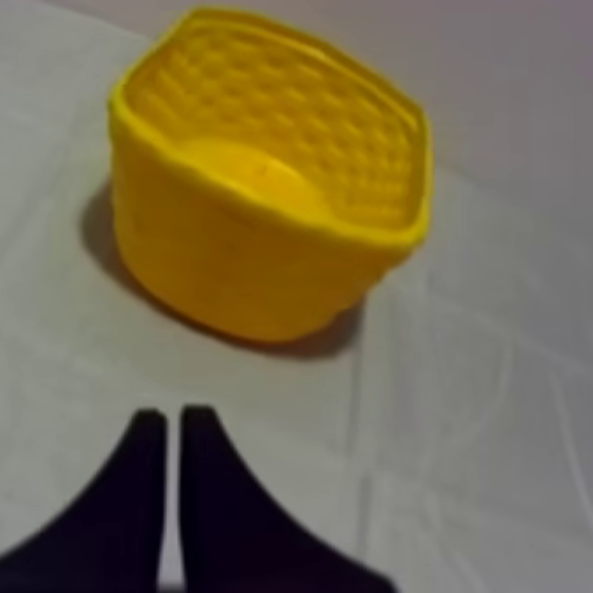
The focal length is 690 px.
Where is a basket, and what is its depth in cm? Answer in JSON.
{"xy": [272, 142], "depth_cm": 50.7}
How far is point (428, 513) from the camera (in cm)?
35.0
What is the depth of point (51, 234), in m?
0.397
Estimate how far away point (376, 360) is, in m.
0.416
